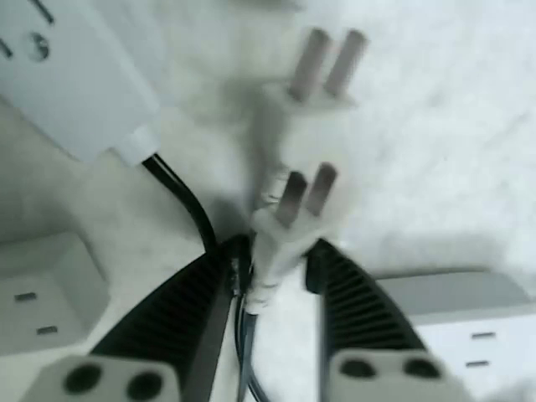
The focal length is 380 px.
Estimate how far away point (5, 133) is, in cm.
10.6
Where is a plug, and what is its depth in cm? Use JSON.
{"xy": [289, 229], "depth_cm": 10.5}
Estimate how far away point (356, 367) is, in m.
0.076
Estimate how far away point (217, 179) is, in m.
0.112
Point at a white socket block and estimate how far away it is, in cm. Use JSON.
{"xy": [54, 296], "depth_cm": 10.4}
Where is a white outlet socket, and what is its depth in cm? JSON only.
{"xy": [71, 77], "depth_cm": 7.9}
